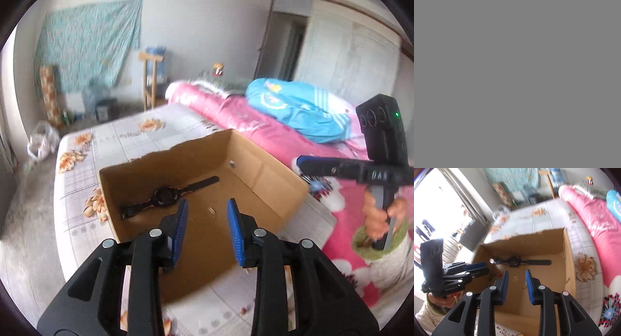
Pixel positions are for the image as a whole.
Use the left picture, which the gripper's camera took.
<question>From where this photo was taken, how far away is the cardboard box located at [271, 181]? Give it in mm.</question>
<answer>317mm</answer>
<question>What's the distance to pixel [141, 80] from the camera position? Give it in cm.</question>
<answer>175cm</answer>
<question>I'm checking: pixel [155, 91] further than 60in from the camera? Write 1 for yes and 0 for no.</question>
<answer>0</answer>
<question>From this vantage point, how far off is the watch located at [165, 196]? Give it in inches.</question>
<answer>12in</answer>
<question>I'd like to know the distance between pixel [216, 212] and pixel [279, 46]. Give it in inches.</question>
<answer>145in</answer>
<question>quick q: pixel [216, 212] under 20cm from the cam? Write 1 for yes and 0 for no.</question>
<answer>0</answer>
